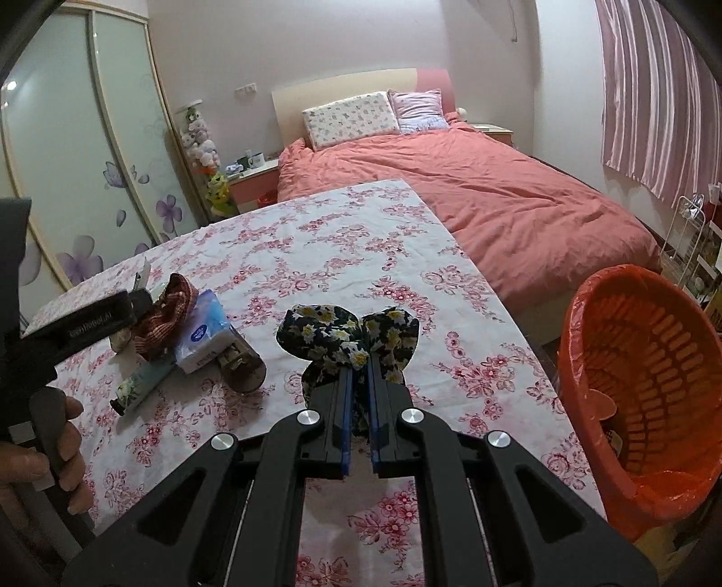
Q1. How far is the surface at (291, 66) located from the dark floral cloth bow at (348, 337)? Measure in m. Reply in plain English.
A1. The surface at (291, 66) and the dark floral cloth bow at (348, 337) sit about 2.332 metres from each other.

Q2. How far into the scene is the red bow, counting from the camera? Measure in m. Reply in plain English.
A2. The camera can't see the red bow from here.

